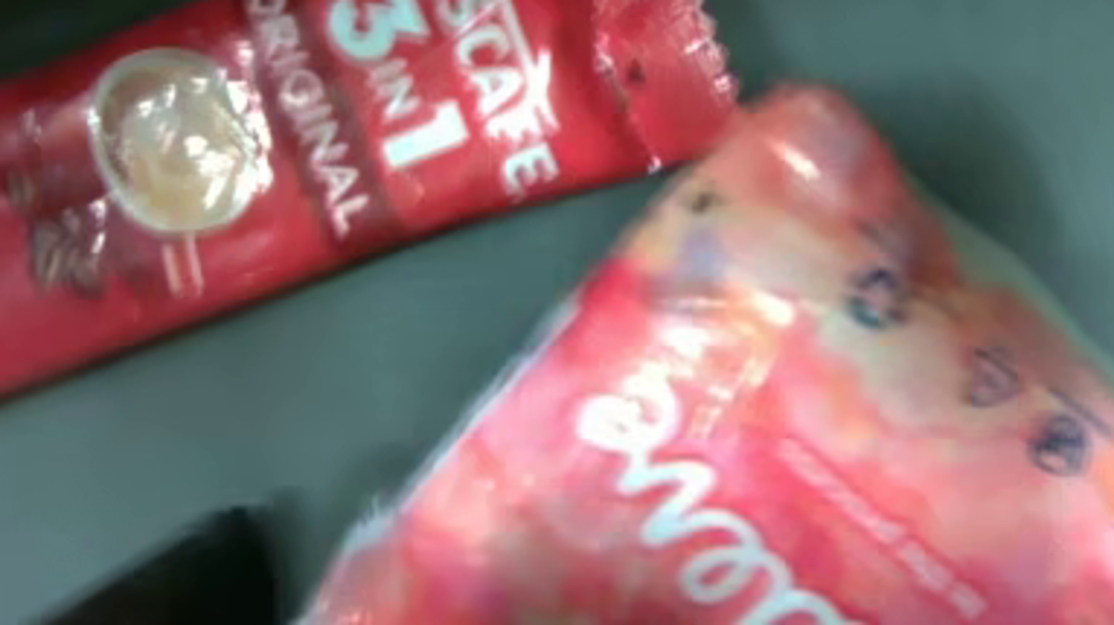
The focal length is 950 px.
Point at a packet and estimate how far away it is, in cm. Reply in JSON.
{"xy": [463, 71], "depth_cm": 9.1}
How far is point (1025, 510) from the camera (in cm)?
6.9
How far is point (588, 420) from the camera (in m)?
0.07
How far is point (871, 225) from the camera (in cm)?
7.1
